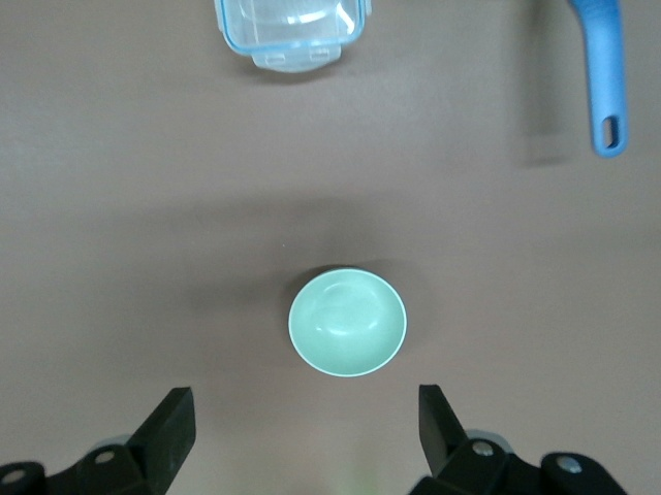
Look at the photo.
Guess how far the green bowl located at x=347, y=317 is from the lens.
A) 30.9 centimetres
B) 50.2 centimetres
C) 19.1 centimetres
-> B)
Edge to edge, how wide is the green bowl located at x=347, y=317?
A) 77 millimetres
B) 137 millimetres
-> B)
